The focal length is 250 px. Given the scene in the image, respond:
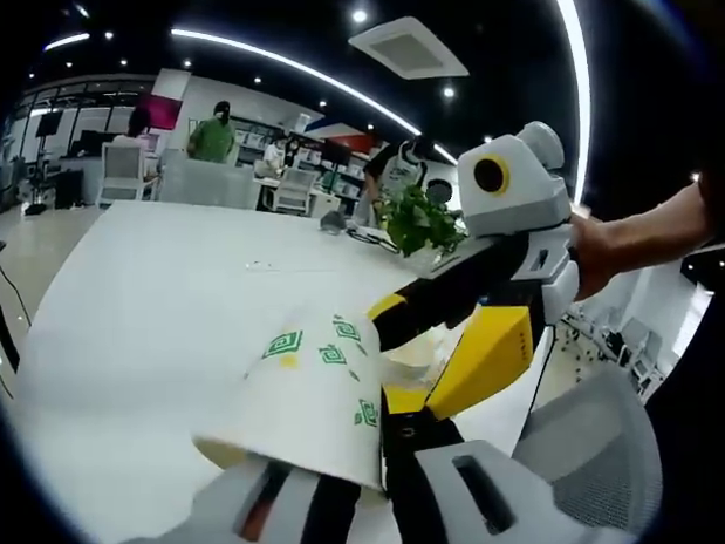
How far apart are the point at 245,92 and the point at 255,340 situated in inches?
222.37

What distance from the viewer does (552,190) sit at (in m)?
0.113

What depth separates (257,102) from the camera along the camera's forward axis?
13.254 feet

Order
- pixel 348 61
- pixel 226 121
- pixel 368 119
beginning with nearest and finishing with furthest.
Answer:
pixel 226 121, pixel 348 61, pixel 368 119

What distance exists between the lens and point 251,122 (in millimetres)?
4106

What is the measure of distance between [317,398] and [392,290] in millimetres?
624

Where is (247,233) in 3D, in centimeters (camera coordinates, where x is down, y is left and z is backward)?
(-12.0, 36.5, -72.2)

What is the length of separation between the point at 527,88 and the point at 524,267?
11.781 ft

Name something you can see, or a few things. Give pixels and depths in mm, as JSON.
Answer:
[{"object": "paper cup", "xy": [300, 394], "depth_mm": 62}, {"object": "plant", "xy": [419, 222], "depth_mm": 819}]

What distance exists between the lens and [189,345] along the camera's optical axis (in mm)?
252

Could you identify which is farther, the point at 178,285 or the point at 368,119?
the point at 368,119

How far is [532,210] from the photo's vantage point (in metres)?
0.126

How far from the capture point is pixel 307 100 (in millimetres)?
4570

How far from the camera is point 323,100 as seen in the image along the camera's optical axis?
458.6 centimetres

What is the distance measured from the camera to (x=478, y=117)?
10.954ft

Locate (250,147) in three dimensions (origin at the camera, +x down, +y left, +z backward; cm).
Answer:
(-260.5, 236.5, -433.6)

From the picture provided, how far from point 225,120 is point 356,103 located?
3.925 meters

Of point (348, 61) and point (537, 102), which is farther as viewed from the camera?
point (348, 61)
